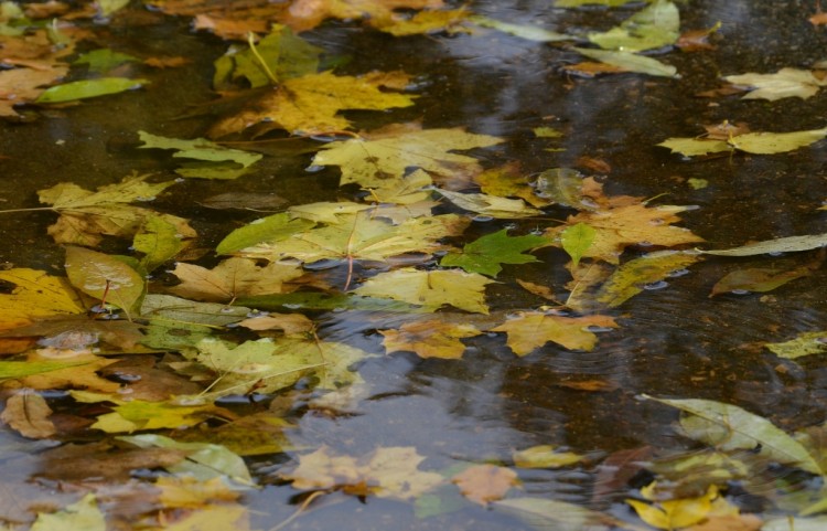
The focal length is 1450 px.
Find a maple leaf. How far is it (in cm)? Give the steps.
Location: (361, 240)
Edge pixels: (237, 253), (466, 224)
Apparent size = sqrt((466 - 237)^2 + (253 - 224)^2) = 231 px
Actual size: about 13.2 cm
Distance from the camera = focal length * actual size / apparent size = 1450 * 13.2 / 231 = 82.9 cm
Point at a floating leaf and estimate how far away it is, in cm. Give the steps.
Location: (404, 155)
Edge pixels: (313, 163), (501, 141)
Apparent size = sqrt((501 - 313)^2 + (163 - 141)^2) = 189 px
Actual size: about 12.1 cm
Distance from the camera = focal length * actual size / apparent size = 1450 * 12.1 / 189 = 92.8 cm
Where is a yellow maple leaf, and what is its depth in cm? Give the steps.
Location: (315, 103)
Edge pixels: (210, 129), (406, 83)
Apparent size = sqrt((406 - 210)^2 + (129 - 83)^2) = 201 px
Actual size: about 14.0 cm
Distance from the camera = focal length * actual size / apparent size = 1450 * 14.0 / 201 = 101.0 cm
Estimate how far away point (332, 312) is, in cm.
77.0
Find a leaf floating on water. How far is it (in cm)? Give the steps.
Location: (88, 89)
Edge pixels: (34, 101), (148, 80)
Apparent size = sqrt((148 - 34)^2 + (101 - 80)^2) = 116 px
Actual size: about 8.3 cm
Distance from the camera = focal length * actual size / apparent size = 1450 * 8.3 / 116 = 103.8 cm
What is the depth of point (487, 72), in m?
1.07
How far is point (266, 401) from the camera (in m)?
0.71
